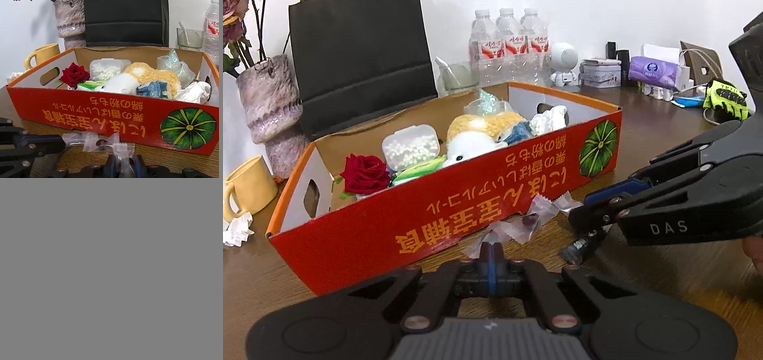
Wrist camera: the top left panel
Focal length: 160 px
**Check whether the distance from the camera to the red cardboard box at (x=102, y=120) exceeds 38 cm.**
No.

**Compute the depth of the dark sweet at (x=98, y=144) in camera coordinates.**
18.8 cm.

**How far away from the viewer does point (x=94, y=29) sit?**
50.1 cm.

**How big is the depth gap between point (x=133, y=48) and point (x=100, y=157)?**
18.7 cm.

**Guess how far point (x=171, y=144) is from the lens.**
16.4 cm.

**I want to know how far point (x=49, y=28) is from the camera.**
73.8 cm.

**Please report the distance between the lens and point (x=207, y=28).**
38.8 cm.

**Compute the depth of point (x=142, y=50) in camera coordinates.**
35.6 cm.

